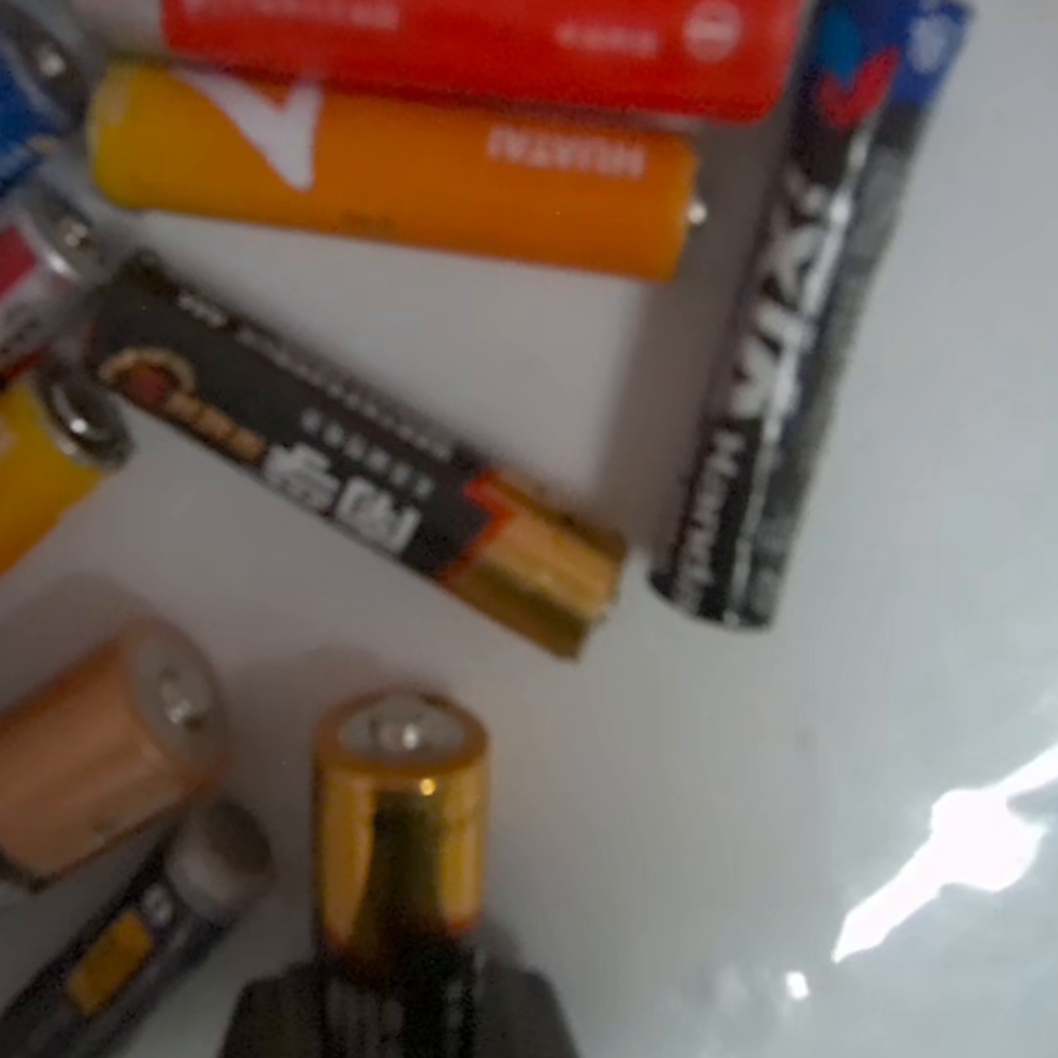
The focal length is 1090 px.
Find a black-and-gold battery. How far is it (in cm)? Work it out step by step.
Location: (396, 742)
Edges: (320, 1012), (473, 1012)
Apparent size = 473 - 320 = 153 px
Real size ≈ 1.2 cm
Distance from the camera = focal length × real size / apparent size = 1090 × 1.2 / 153 = 8.5 cm
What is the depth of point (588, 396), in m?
0.088
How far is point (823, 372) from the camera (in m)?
0.078
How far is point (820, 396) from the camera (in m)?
0.079
